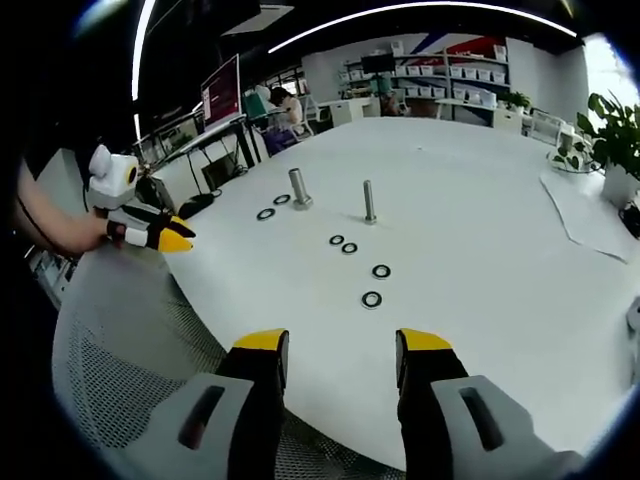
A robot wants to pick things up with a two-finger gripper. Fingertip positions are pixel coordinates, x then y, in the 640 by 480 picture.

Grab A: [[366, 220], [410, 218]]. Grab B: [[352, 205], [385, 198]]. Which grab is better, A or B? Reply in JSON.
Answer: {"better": "B", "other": "misses"}

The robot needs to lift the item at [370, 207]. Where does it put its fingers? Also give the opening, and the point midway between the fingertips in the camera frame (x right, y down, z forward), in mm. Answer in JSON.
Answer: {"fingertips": [[349, 203], [388, 200]], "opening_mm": 51, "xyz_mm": [47, -48, 273]}

